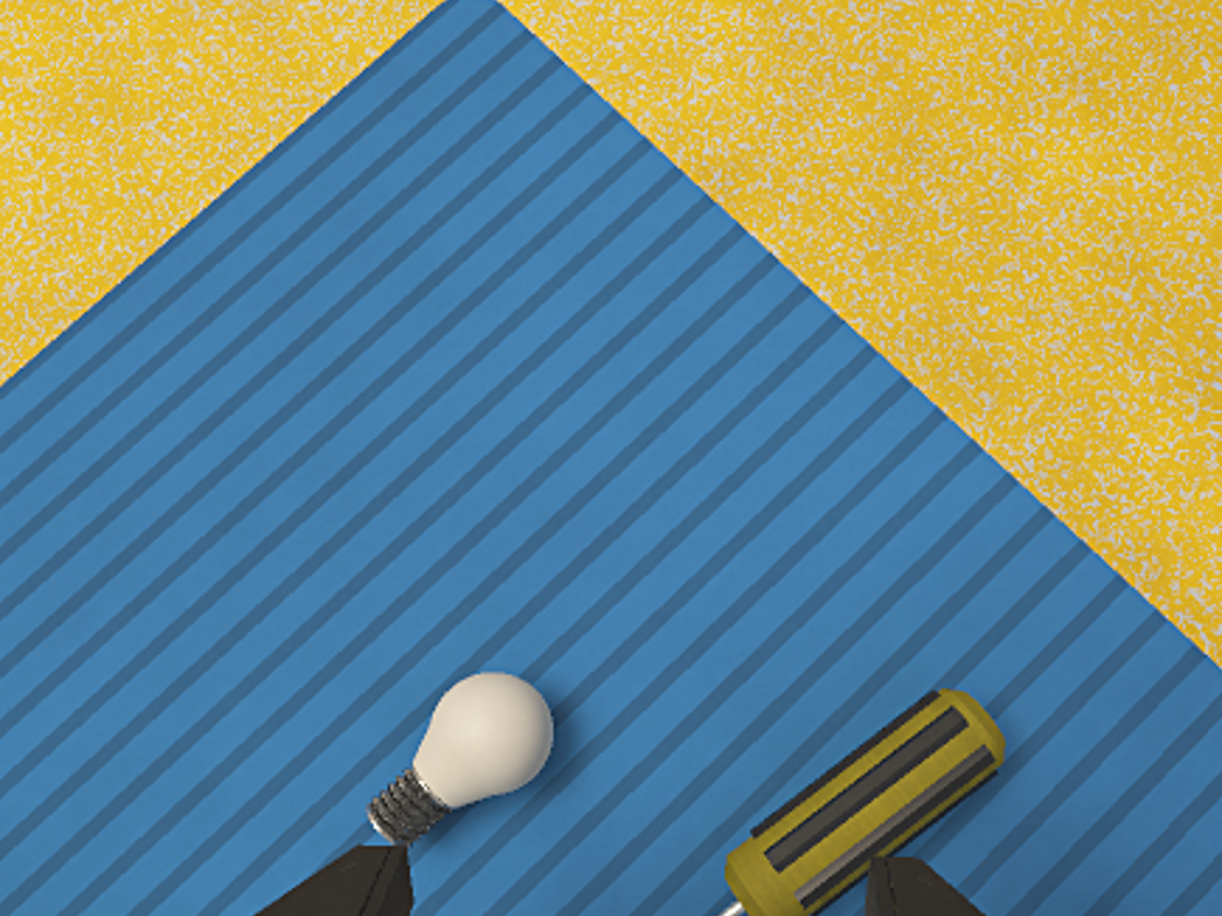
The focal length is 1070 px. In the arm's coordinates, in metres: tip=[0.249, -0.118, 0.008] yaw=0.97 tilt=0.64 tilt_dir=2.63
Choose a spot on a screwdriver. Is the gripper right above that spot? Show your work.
Screwdriver: at (832, 835)
Going straight down, the gripper lands at: (689, 841)
Offset right in the image ≈ 0.032 m
Offset up in the image ≈ 0.003 m
Image right, in the arm's axes = (cos(yaw), sin(yaw)) = (cos(0.97), sin(0.97)) = (0.565, 0.825)
Image up, in the arm's axes = (-sin(yaw), cos(yaw)) = (-0.825, 0.565)
Move = offset right × image right + offset up × image up = 0.032 × (0.565, 0.825) + 0.003 × (-0.825, 0.565) = (0.016, 0.028) m
Target = tip + move = (0.249, -0.118) + (0.016, 0.028) = (0.265, -0.090) m
Length of the move = √(0.016² + 0.028²) = 0.032 m
Lined up (within 0.02 m)? 0.032 ≥ 0.02, so no
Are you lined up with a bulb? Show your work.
Bulb: at (467, 754)
Going straight down, the gripper lands at: (689, 841)
Offset right in the image ≈ -0.045 m
Offset up in the image ≈ 0.018 m
Image right, in the arm's axes = (cos(yaw), sin(yaw)) = (cos(0.97), sin(0.97)) = (0.565, 0.825)
Image up, in the arm's axes = (-sin(yaw), cos(yaw)) = (-0.825, 0.565)
Move = offset right × image right + offset up × image up = -0.045 × (0.565, 0.825) + 0.018 × (-0.825, 0.565) = (-0.040, -0.027) m
Target = tip + move = (0.249, -0.118) + (-0.040, -0.027) = (0.209, -0.145) m
Length of the move = √((-0.040)² + (-0.027)²) = 0.048 m
Lined up (within 0.02 m)? 0.048 ≥ 0.02, so no
